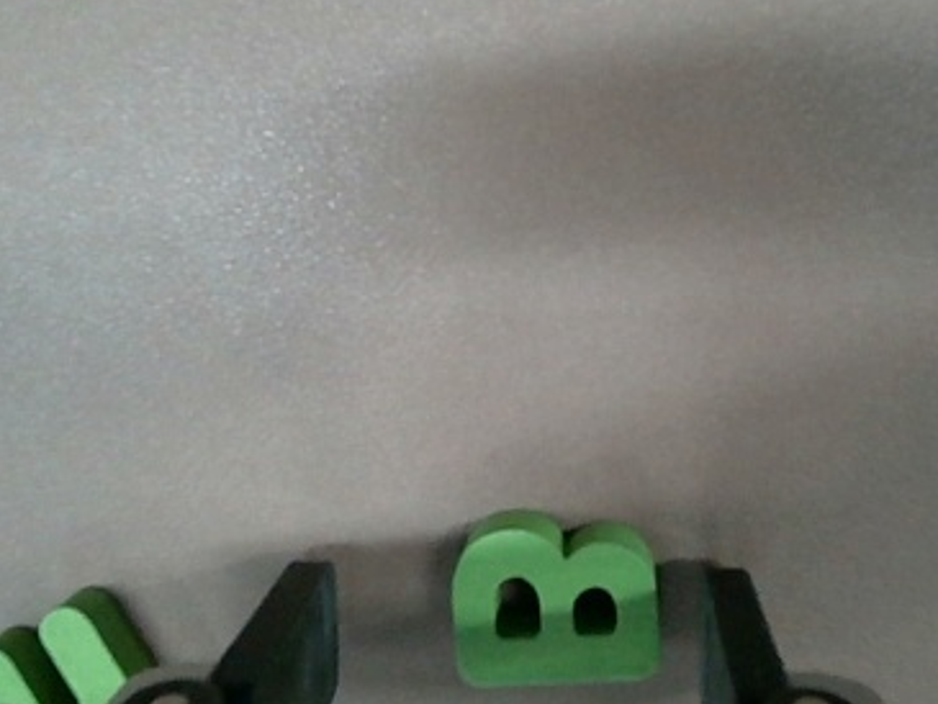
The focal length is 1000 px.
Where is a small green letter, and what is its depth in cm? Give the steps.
Position in the image: (551, 607)
Edges: (453, 598), (656, 598)
Apparent span = 656 - 453 = 203 px
Real span: about 3.1 cm
Depth = focal length * real span / apparent span = 1000 * 3.1 / 203 = 15.3 cm
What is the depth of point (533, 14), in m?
0.148
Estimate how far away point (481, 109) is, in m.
0.150
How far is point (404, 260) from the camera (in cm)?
15.3
